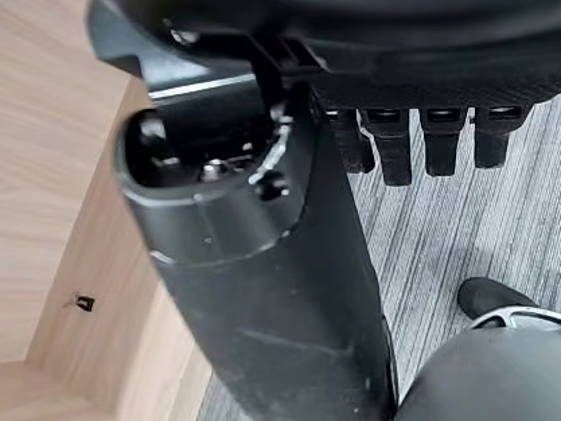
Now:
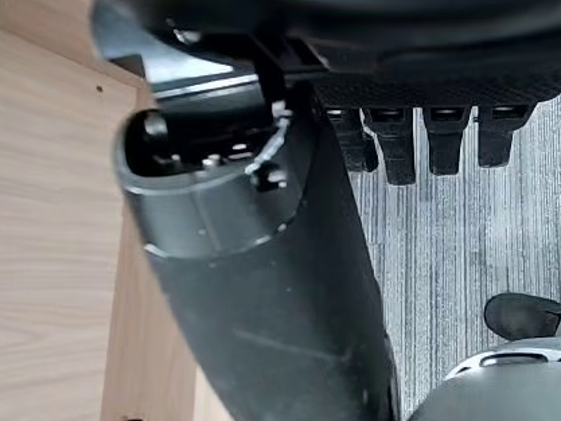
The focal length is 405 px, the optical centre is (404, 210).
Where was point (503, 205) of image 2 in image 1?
[506, 195]
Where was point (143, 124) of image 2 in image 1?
on the gripper
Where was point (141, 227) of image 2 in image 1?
on the gripper
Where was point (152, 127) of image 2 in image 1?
on the gripper
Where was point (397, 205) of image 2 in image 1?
hidden
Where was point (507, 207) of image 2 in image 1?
[509, 198]
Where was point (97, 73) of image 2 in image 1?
out of view
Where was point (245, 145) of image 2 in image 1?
on the gripper
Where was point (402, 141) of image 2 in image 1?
on the gripper
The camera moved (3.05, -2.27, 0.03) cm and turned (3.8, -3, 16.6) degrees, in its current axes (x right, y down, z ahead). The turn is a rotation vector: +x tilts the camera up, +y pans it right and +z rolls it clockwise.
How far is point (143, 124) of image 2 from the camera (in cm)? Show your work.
Match in image 1: it moves with the camera, so can't triangulate
Estimated depth: about 6.6 cm
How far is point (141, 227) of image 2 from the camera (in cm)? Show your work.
Match in image 1: it moves with the camera, so can't triangulate
Estimated depth: about 5.4 cm
